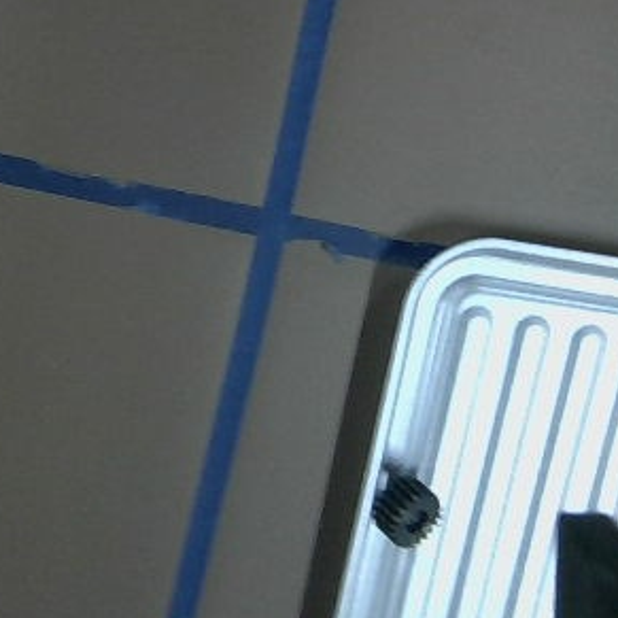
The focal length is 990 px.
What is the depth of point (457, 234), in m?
0.34
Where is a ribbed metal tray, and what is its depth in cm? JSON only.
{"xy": [561, 381], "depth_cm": 34.5}
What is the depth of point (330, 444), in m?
0.35
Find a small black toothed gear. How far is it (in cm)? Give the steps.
Position in the image: (406, 512)
Endpoints: (391, 537), (420, 480)
Apparent size = √((420 - 391)² + (537 - 480)²) = 64 px
True size ≈ 2.1 cm
Depth = focal length × true size / apparent size = 990 × 2.1 / 64 = 32.5 cm
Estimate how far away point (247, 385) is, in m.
0.35
